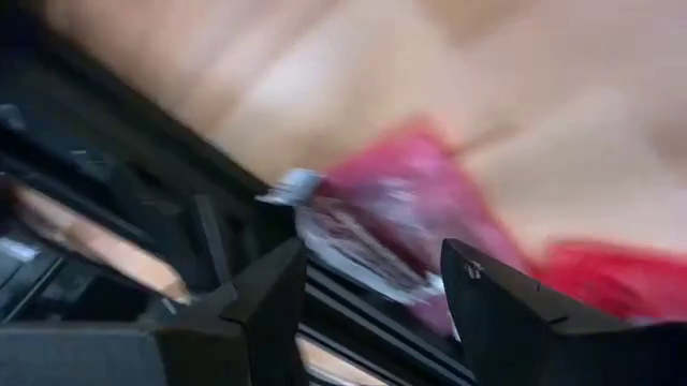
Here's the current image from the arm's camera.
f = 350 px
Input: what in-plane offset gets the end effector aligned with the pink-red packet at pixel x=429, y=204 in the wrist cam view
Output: Shift it 2.0 cm right and 1.0 cm up.
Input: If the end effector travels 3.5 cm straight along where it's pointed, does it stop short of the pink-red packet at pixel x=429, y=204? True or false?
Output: false
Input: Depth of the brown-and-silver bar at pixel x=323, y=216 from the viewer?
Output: Depth: 13.0 cm.
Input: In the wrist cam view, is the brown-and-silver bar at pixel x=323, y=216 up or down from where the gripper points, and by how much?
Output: 0.4 cm up in the tool frame.
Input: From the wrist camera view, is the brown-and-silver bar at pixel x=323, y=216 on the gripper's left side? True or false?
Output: true
